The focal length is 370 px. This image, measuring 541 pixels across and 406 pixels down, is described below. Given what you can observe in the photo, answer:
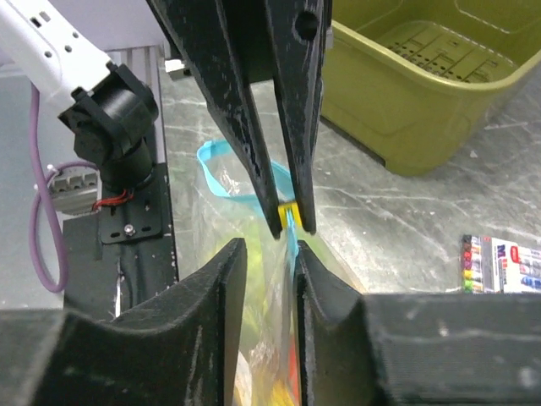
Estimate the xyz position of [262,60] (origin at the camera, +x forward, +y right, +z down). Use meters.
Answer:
(0.132, -0.003, -0.051)

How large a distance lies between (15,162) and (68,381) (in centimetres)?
56.1

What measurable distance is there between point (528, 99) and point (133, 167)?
2.067ft

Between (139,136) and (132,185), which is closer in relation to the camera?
(139,136)

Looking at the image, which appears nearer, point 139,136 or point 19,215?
point 139,136

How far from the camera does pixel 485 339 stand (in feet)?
0.10

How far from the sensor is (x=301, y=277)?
0.340ft

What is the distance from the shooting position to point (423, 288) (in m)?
0.41

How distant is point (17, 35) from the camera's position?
0.32 metres

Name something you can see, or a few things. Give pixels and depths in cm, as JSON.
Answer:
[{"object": "slider", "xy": [287, 212], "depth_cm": 14.7}, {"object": "zipper strip", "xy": [291, 241], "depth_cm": 14.2}]

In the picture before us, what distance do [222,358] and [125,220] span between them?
1.240ft

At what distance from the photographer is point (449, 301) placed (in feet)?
0.11

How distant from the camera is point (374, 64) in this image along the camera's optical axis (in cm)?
38.2

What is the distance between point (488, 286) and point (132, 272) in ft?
1.28

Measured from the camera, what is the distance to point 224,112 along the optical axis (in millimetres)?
130

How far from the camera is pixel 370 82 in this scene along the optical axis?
401mm

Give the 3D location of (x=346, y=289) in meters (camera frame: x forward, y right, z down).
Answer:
(0.091, 0.019, 0.022)

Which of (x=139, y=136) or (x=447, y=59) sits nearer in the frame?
(x=139, y=136)
